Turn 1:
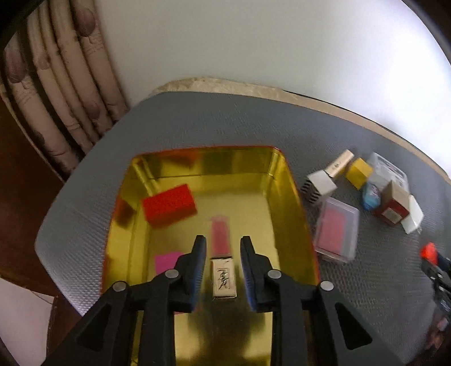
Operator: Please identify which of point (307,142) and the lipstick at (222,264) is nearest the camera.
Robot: The lipstick at (222,264).
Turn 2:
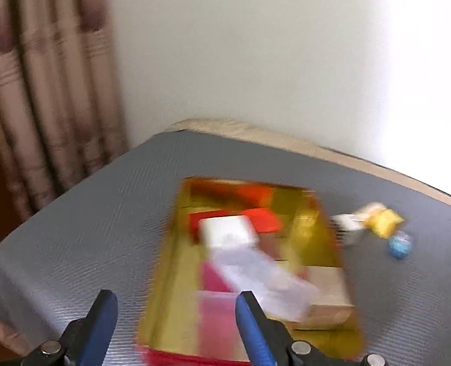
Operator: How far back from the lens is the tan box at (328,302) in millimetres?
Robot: Approx. 206 mm.
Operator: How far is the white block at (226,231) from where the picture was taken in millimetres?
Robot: Approx. 297 mm.
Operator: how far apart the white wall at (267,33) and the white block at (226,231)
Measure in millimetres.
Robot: Approx. 518 mm.
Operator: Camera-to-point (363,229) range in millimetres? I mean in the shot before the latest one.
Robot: Approx. 180 mm.
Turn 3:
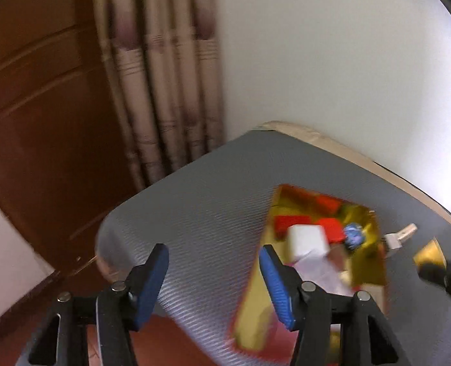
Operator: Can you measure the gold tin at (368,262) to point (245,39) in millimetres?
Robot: Approx. 738 mm.
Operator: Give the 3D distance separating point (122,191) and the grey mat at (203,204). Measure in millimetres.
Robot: Approx. 640 mm.
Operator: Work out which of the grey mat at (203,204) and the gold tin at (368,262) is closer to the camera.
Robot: The gold tin.
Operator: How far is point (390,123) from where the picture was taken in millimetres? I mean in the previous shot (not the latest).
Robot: Approx. 554 mm.
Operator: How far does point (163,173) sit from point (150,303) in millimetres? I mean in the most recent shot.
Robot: Approx. 727 mm.
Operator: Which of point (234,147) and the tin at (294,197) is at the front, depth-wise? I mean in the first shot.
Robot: The tin at (294,197).
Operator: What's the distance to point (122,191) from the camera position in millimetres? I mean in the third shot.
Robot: Approx. 817 mm.
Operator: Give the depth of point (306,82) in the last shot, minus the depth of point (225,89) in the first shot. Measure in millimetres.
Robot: 125 mm.
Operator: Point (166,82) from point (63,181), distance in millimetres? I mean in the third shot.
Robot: Approx. 545 mm.
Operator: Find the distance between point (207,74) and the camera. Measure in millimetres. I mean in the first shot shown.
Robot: Approx. 468 mm.
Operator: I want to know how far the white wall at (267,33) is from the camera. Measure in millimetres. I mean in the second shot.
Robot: Approx. 579 mm.
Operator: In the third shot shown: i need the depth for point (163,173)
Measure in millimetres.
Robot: Approx. 761 mm.
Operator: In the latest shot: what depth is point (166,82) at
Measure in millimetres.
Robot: Approx. 598 mm.
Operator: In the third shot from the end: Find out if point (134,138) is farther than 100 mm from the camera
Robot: Yes.
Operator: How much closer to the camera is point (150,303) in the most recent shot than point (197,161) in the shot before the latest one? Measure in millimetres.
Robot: 446 mm.
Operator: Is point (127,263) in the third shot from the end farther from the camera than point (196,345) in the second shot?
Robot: No.
